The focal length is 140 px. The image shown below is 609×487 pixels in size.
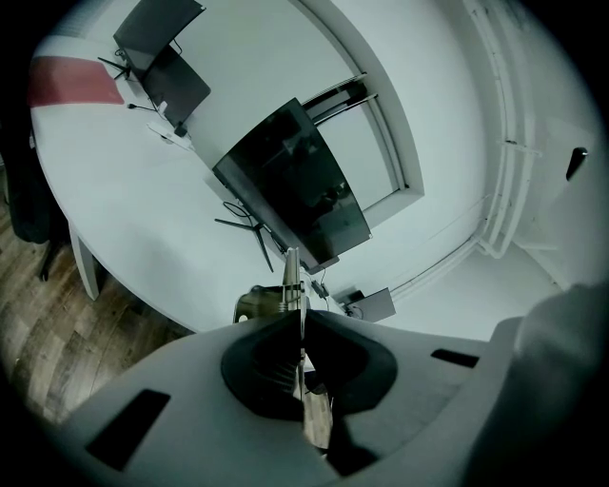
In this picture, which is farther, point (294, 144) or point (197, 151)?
point (197, 151)

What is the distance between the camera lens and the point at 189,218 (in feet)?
1.225

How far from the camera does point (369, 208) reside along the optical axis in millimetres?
1063

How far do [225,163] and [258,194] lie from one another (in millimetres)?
161

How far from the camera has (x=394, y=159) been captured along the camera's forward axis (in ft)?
2.731

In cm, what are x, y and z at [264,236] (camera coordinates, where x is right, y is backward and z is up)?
(-20.6, -73.9, 2.5)

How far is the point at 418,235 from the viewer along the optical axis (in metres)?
1.040

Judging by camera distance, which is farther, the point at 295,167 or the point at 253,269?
the point at 253,269

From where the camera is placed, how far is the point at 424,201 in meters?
0.853

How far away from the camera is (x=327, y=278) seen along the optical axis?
1169 mm

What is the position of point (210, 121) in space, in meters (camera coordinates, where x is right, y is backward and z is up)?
(-0.508, -0.570, 0.660)

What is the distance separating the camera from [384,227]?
0.941 metres

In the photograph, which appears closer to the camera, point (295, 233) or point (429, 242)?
point (295, 233)

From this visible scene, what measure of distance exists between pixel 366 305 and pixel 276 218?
1.089 m

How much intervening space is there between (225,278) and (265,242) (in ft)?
1.152

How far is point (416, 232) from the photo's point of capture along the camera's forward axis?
1.018 metres

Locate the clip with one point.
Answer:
(293, 281)

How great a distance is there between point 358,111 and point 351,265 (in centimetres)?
108.9
